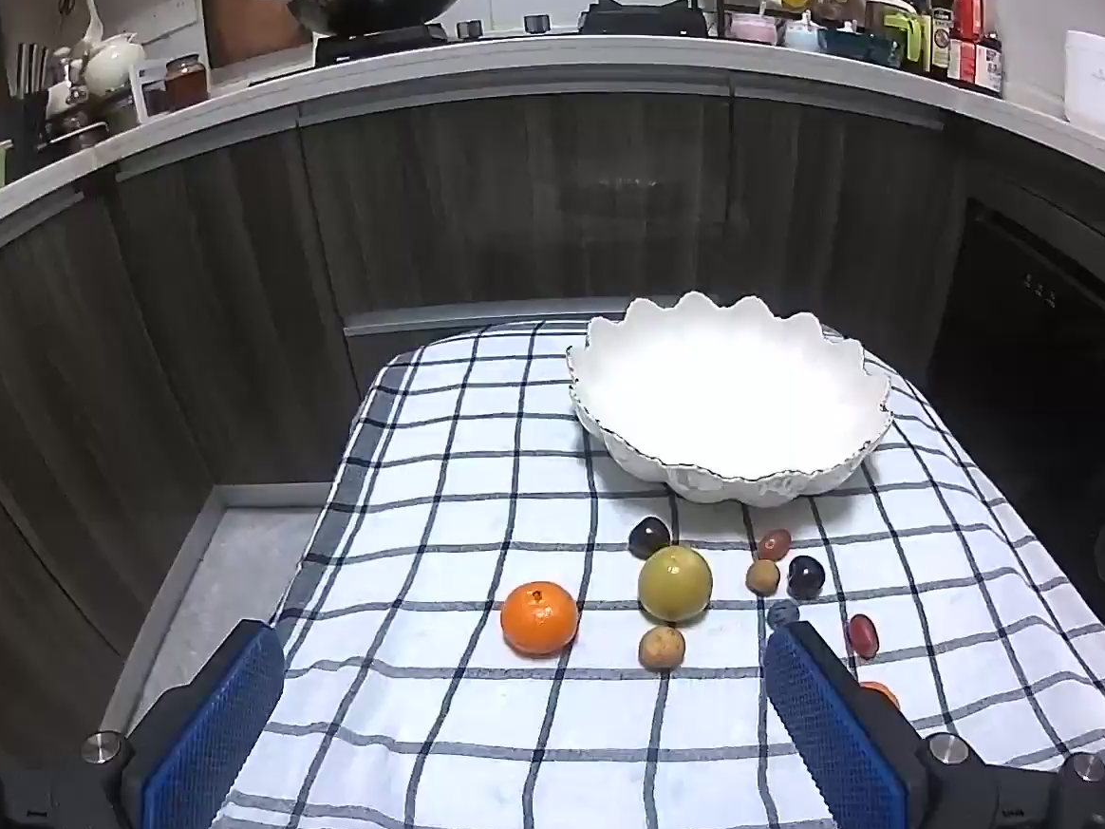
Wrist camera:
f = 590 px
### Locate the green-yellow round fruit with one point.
673,583

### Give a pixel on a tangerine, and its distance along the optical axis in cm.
539,616, 33.7cm

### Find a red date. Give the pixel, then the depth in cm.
863,634, 31.6cm

